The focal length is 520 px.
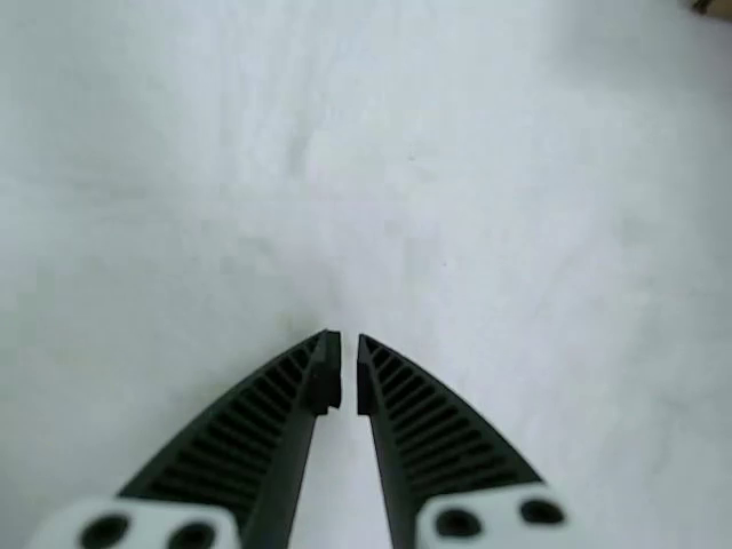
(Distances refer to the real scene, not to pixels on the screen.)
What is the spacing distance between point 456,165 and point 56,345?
0.122 metres

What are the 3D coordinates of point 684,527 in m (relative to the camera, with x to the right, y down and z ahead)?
(0.082, 0.066, 0.133)

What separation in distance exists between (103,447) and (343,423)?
0.066 m

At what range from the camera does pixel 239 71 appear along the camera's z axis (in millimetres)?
147

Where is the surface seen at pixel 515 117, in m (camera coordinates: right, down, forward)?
(0.041, -0.043, 0.142)

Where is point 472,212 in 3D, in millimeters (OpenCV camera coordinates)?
(29, -17, 140)

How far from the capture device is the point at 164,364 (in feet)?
0.467

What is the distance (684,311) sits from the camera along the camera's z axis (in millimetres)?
136

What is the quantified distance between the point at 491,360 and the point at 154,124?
0.114m

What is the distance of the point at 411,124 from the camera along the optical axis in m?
0.143

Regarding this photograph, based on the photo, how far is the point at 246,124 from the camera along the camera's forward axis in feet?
0.477

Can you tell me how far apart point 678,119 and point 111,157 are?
15.6cm

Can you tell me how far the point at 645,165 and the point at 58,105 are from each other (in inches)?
6.47

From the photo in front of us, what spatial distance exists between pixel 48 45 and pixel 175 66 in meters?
0.039

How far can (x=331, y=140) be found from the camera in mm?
144

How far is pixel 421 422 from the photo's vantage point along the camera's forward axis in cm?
9.7

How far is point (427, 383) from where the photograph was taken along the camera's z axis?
108 millimetres

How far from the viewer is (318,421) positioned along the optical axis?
0.139 metres
